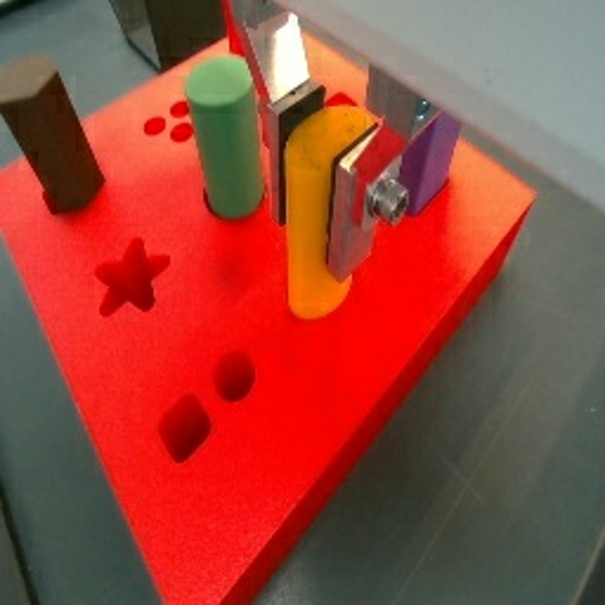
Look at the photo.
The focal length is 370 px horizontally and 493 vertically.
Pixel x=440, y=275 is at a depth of 18.2cm.
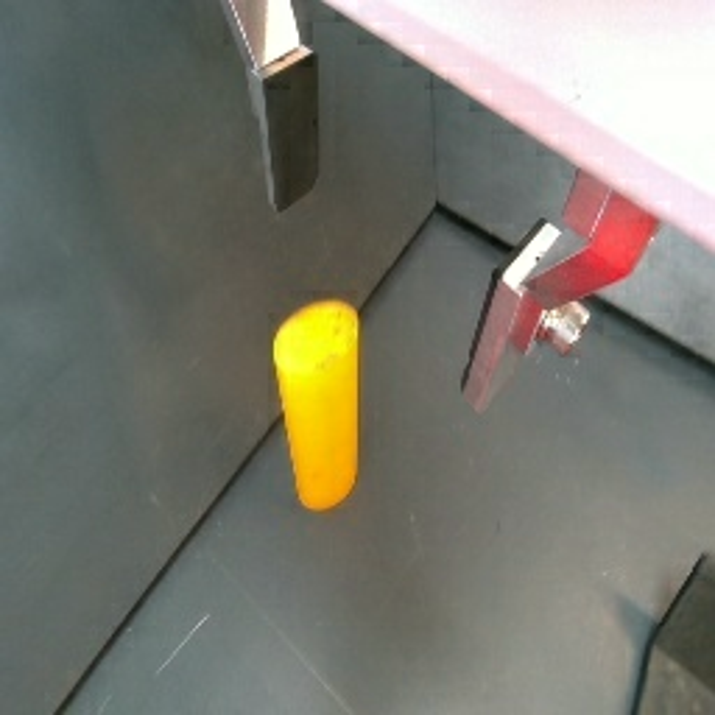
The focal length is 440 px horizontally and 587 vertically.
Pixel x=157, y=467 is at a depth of 22.1cm.
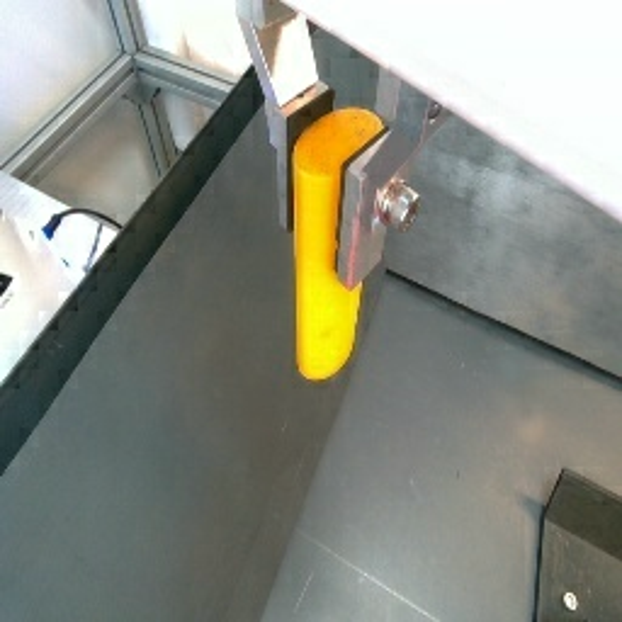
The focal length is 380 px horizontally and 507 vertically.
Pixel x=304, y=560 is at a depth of 33.9cm.
